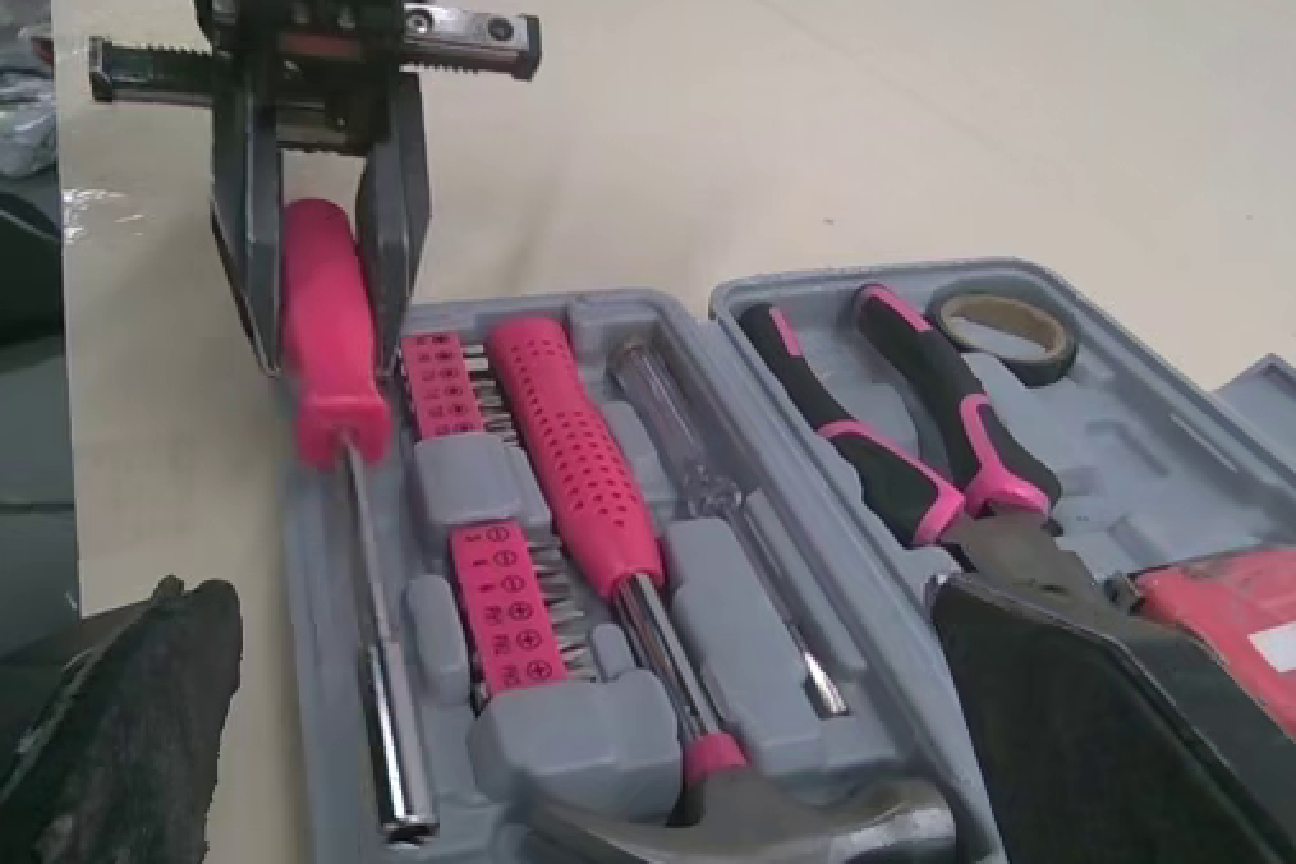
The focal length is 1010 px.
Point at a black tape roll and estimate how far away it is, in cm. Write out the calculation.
Position in the image: (1028, 320)
Opposite edges: (940, 295), (1073, 362)
Apparent size = √((1073 − 940)² + (362 − 295)²) = 149 px
Actual size ≈ 4.4 cm
Depth = focal length × actual size ÷ apparent size = 1010 × 4.4 ÷ 149 = 29.8 cm
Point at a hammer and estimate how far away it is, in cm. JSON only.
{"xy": [745, 857], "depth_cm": 17.3}
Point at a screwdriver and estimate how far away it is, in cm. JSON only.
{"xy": [343, 417], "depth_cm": 21.8}
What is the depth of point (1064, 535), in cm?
24.5
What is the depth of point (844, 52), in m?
0.532
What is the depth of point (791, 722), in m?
0.197
